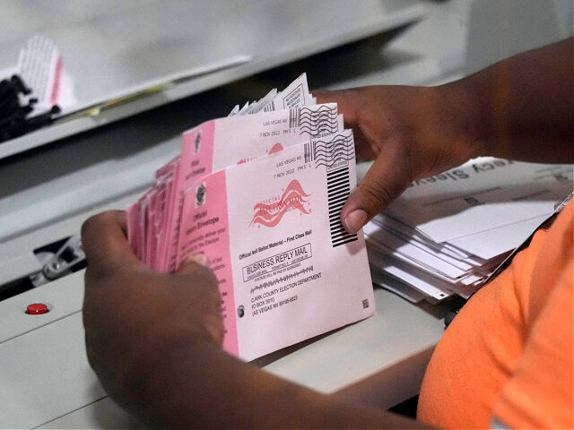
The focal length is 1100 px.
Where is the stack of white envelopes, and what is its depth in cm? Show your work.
Position in the image: (461, 226)
Edge pixels: (371, 272), (572, 167)
Span in pixels = sqrt((572 - 371)^2 + (272 - 167)^2) = 227 px
True span: about 17.0 cm
Distance from the camera = focal length * true span / span in pixels = 1100 * 17.0 / 227 = 82.4 cm
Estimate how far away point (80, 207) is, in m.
1.00
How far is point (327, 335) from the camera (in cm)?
77.0
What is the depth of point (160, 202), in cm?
69.6
